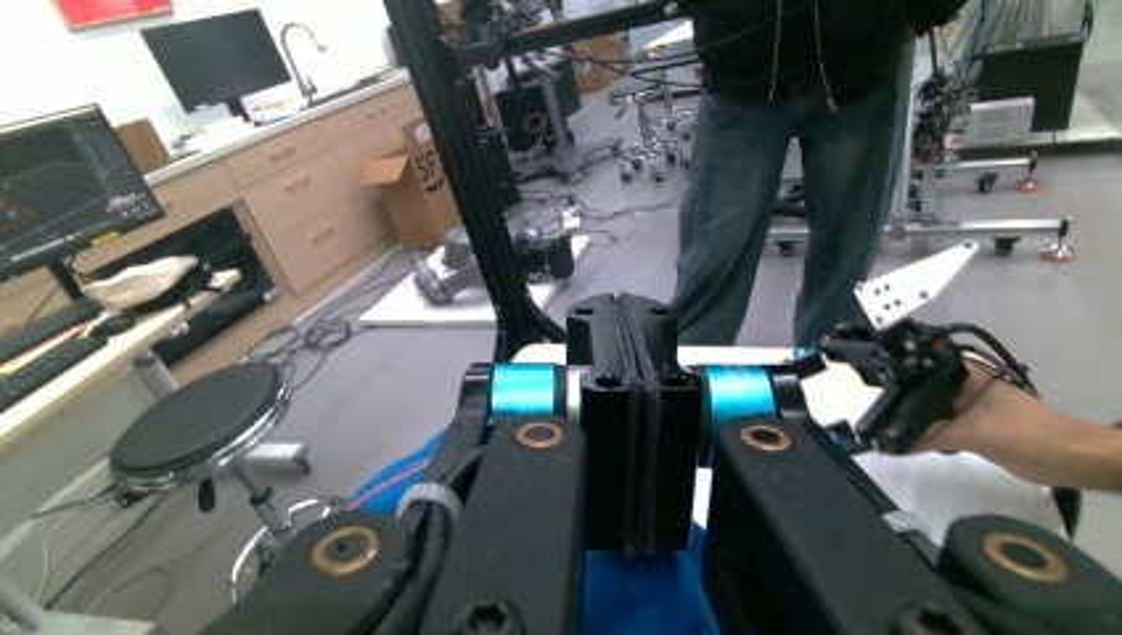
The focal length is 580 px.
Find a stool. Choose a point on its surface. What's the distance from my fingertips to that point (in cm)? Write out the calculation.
Where the fingertips would meet: pixel (610, 355), depth ≈ 11.4 cm
Stool: pixel (191, 435), depth ≈ 101.2 cm
Ahead = object depth − fingertip depth = 101.2 − 11.4 = 89.8 cm
Right of the fingertips ≈ -66.5 cm
Down from the fingertips ≈ 20.2 cm
Total distance = √(ahead² + right² + down²) = √(89.8² + (-66.5)² + 20.2²) = 113.6 cm
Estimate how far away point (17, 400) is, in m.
1.149
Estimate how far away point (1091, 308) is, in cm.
150.3
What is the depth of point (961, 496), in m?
0.472
